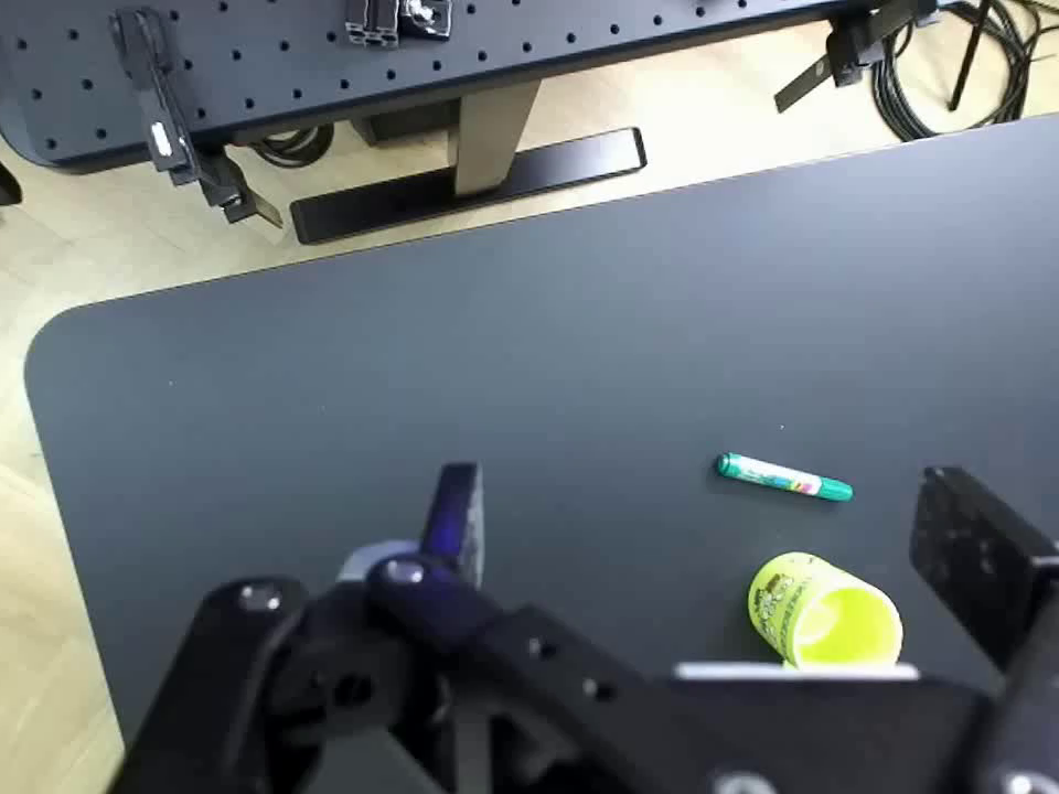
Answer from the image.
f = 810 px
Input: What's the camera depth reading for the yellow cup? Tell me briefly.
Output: The depth at the yellow cup is 69.8cm.
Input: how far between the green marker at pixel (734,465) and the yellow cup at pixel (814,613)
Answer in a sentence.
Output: The straight-line distance between the green marker at pixel (734,465) and the yellow cup at pixel (814,613) is 15.4cm.
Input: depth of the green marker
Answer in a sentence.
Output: The green marker has a depth from the camera of 66.6cm.
